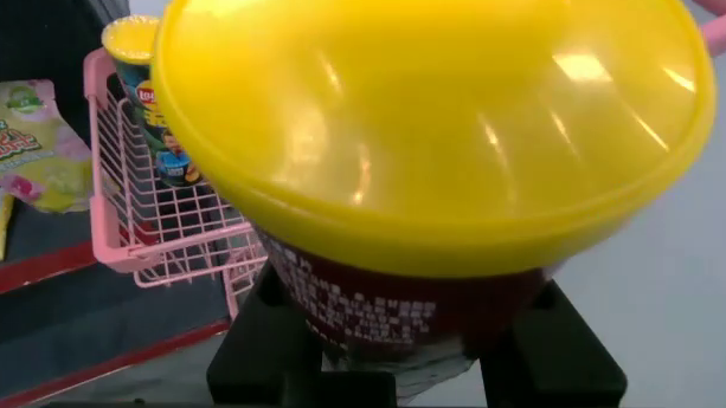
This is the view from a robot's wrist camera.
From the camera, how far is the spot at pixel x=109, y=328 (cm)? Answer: 91 cm
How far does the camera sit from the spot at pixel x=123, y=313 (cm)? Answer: 92 cm
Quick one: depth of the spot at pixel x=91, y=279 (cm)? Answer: 95 cm
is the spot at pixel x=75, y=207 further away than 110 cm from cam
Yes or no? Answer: No
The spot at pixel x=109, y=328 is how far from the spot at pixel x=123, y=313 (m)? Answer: 0.04 m
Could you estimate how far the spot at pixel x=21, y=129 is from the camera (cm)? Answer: 50 cm
